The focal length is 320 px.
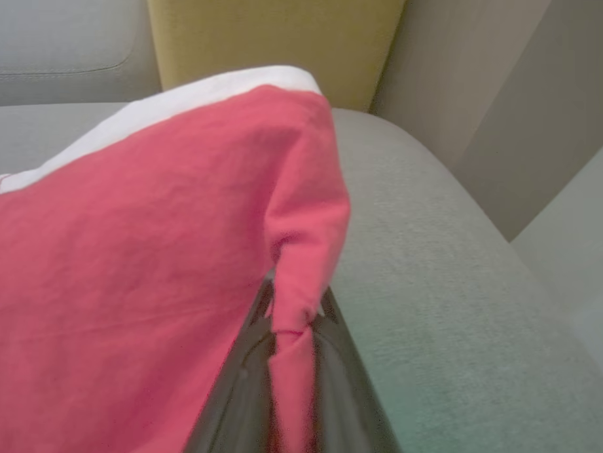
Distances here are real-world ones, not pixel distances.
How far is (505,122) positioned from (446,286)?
243 millimetres

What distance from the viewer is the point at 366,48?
1.412ft

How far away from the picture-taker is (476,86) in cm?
35.0

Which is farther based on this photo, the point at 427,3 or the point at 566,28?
the point at 427,3

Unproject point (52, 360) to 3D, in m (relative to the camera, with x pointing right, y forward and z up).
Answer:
(-0.088, 0.106, -0.047)

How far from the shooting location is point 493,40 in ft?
1.07

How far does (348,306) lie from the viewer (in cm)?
18.7

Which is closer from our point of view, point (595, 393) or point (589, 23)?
point (595, 393)

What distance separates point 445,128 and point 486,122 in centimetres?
5.1

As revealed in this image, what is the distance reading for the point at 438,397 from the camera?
0.16m

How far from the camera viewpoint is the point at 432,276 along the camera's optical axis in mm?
217

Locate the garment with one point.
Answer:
[119, 263]

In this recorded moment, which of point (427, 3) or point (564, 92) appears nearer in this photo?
point (564, 92)

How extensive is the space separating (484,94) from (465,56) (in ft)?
0.16

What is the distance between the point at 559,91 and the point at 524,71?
0.213ft

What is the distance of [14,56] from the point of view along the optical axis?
39.5 centimetres

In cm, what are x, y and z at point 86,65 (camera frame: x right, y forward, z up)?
(-28.4, 42.5, 21.4)

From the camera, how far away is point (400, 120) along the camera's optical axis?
18.36 inches
